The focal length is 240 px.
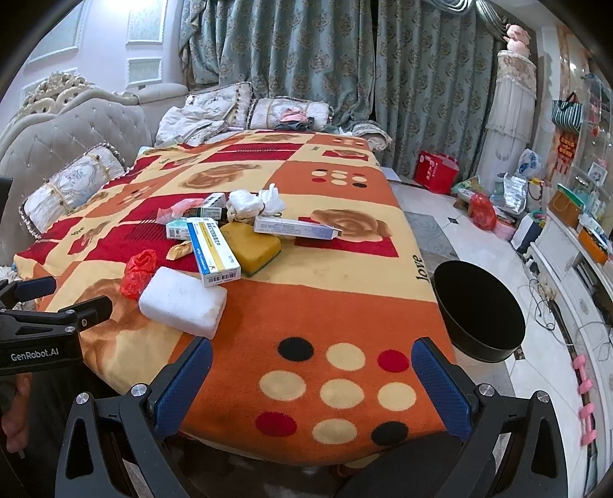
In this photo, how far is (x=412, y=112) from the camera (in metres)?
1.68

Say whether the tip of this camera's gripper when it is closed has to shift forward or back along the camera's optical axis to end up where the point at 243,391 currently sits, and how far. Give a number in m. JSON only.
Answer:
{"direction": "forward", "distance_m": 0.064}

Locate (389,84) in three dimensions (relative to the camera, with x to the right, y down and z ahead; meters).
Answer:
(0.716, -1.655, 1.506)

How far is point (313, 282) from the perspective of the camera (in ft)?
0.99

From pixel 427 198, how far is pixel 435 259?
3.060ft

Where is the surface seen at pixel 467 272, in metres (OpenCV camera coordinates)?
(0.301, 0.000, 0.373)

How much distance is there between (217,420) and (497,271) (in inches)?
63.15

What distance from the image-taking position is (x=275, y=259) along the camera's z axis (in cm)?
33.0

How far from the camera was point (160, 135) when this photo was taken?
1.26 metres

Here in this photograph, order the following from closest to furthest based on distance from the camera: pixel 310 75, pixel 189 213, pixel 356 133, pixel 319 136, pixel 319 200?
pixel 189 213 < pixel 319 200 < pixel 319 136 < pixel 356 133 < pixel 310 75

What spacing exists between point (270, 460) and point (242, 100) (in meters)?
2.24

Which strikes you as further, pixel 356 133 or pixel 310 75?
pixel 310 75

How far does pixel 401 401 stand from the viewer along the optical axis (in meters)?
0.19

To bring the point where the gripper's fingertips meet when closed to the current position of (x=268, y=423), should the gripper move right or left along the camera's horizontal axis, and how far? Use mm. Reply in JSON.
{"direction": "left", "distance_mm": 36}

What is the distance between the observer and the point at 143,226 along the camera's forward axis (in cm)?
38.7

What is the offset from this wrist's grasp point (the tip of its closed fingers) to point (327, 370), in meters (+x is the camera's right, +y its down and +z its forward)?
(0.018, 0.058, 0.085)

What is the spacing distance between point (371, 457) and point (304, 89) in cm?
220.1

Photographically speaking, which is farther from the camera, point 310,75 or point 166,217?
point 310,75

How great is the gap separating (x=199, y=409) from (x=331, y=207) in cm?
40.5

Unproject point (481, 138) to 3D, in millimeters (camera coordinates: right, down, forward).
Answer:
(1761, -1360, 1623)

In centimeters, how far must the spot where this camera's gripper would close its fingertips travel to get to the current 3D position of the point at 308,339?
11.5

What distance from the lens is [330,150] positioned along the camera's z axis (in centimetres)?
81.3

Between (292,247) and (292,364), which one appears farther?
(292,247)

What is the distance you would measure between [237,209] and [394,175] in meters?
1.61

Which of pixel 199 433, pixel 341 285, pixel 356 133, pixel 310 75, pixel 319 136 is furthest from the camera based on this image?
pixel 310 75

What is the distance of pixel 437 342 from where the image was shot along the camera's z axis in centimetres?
24.0

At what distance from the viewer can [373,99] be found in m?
1.60
